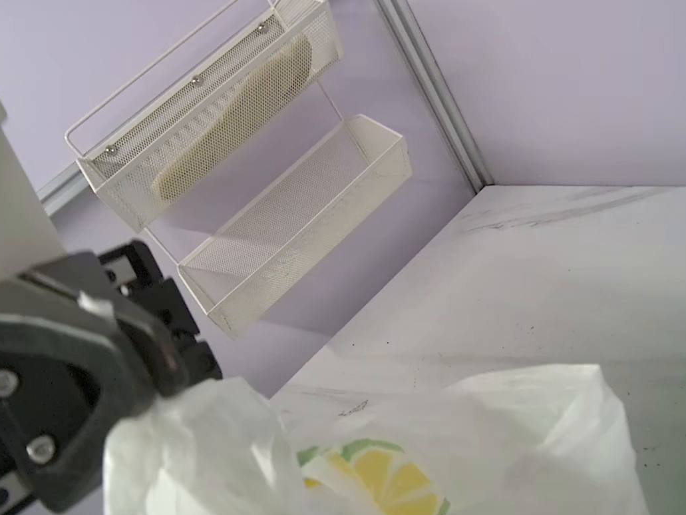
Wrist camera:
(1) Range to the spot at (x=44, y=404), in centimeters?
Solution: 12.7 centimeters.
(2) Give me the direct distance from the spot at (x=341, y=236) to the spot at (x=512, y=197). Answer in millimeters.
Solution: 284 millimeters.
